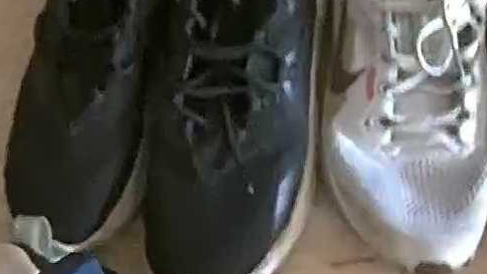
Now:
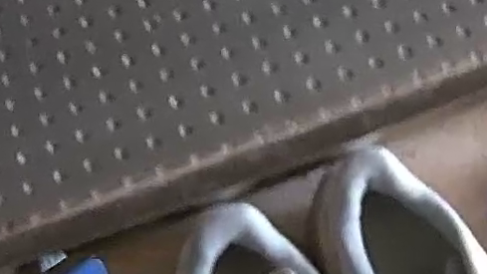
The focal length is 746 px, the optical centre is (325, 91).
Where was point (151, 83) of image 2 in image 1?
out of view
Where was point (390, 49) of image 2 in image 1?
out of view
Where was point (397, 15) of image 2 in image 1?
out of view
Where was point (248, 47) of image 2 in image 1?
out of view
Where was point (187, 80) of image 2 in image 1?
out of view
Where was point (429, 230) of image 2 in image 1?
out of view
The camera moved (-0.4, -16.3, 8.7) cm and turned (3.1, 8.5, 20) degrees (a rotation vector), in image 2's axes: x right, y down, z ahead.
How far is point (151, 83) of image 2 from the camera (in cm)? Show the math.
Match in image 1: out of view, so can't triangulate
Depth ≈ 43.9 cm
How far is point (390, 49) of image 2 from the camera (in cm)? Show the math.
Match in image 1: out of view, so can't triangulate
Depth ≈ 44.8 cm
